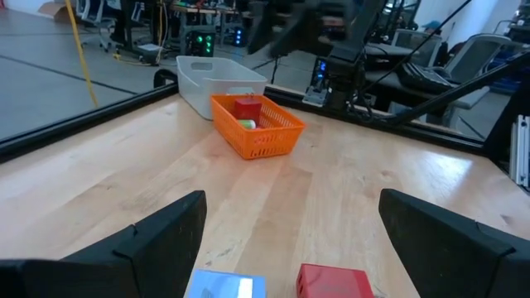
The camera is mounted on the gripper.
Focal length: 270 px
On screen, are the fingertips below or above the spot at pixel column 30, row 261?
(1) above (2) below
(1) above

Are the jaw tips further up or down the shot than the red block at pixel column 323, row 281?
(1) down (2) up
(2) up

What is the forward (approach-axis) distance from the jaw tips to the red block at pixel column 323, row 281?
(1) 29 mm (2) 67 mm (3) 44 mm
(2) 67 mm

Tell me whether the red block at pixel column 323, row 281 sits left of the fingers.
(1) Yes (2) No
(2) No

